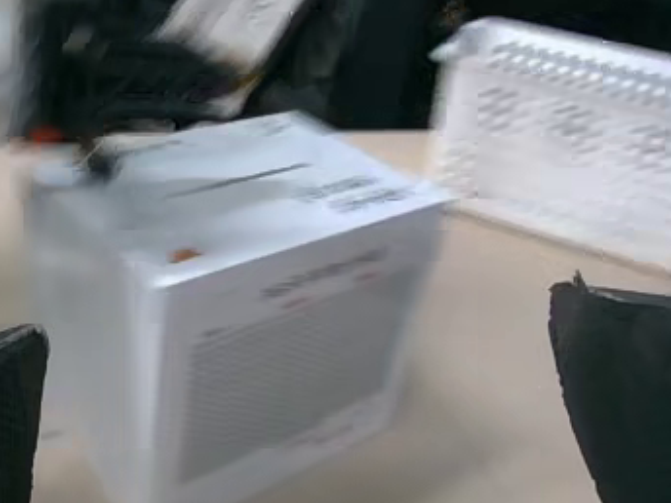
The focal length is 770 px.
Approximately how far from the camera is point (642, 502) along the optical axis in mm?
83

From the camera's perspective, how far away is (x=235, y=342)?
30.7cm

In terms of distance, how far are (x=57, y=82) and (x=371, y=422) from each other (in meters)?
0.25

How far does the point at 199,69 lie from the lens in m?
0.31

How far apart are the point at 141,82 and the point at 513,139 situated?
41.4cm

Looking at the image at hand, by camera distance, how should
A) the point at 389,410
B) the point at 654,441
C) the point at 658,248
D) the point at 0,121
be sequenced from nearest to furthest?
the point at 654,441 → the point at 0,121 → the point at 389,410 → the point at 658,248

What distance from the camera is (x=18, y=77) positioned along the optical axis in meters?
0.27

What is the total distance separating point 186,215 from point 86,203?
4.1 cm

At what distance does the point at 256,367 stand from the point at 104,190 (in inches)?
3.93

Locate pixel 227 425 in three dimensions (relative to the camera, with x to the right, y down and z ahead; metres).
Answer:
(-0.047, 0.076, 0.330)

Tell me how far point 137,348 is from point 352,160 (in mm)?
156

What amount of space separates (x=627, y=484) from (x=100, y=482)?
308 millimetres

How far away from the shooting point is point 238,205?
324 mm

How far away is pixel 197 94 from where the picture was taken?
319 millimetres

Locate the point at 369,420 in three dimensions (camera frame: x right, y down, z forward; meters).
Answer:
(0.018, 0.092, 0.420)

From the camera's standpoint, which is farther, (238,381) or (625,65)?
(625,65)

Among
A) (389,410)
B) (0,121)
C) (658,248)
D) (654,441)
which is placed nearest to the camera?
(654,441)

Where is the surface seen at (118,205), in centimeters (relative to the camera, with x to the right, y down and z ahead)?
(-8.9, -1.9, 30.8)

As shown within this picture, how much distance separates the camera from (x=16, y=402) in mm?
83

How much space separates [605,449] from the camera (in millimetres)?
91

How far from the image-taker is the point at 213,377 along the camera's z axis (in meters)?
0.31

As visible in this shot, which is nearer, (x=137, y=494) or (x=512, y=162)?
(x=137, y=494)

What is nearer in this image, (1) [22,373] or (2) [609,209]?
(1) [22,373]
